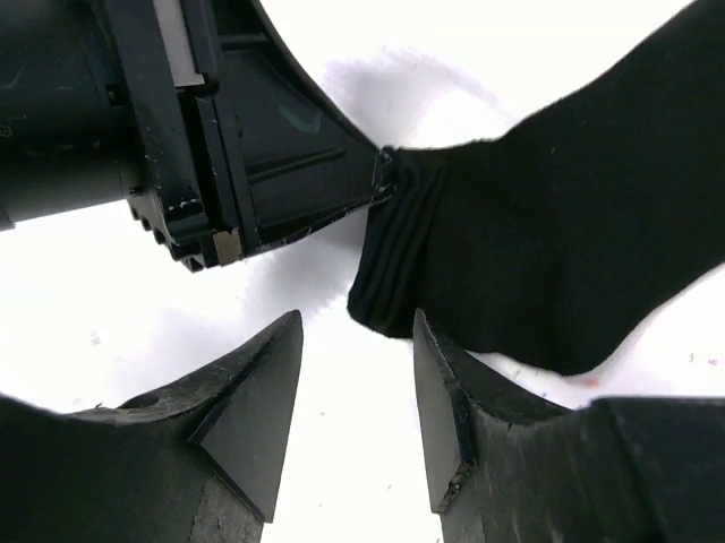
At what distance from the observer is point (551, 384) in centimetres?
18.0

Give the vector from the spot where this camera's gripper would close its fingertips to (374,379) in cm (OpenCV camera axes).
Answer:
(0.6, 3.2, 5.5)

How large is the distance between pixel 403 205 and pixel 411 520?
139 mm

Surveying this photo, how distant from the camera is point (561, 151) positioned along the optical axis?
0.18 m

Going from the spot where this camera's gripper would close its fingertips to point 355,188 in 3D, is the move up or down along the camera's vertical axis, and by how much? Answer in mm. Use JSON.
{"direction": "up", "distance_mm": 49}

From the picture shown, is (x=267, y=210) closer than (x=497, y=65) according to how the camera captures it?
Yes

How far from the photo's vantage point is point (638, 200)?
0.17 m

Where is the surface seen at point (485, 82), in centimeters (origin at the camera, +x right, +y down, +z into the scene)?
(5.0, -8.2, 19.5)

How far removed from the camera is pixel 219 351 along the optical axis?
9.12 inches

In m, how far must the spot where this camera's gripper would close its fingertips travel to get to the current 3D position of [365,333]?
0.06

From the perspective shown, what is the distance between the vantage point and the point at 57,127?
4.01 inches

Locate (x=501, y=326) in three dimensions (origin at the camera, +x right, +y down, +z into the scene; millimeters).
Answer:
(52, 23, 180)

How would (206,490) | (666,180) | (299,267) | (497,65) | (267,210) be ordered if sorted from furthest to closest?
(299,267) > (497,65) > (666,180) > (267,210) > (206,490)

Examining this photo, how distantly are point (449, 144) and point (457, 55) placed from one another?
0.04 m

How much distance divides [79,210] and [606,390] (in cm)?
30.0

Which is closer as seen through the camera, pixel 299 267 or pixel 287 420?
pixel 287 420

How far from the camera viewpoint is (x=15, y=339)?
0.925 feet

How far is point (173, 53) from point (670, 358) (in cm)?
19.2

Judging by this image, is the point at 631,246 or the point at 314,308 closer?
the point at 631,246

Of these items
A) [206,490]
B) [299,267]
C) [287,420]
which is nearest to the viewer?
[206,490]

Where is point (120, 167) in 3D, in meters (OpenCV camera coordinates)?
(-0.065, -0.026, 0.115)

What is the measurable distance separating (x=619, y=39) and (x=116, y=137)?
0.19 m

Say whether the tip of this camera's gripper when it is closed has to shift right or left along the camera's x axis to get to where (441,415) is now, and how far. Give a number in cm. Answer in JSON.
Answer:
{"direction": "right", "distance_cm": 1.8}

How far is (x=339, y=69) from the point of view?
8.59 inches

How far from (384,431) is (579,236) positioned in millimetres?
118

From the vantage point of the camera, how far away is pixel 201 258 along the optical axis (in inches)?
4.75

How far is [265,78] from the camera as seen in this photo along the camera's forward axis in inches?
5.44
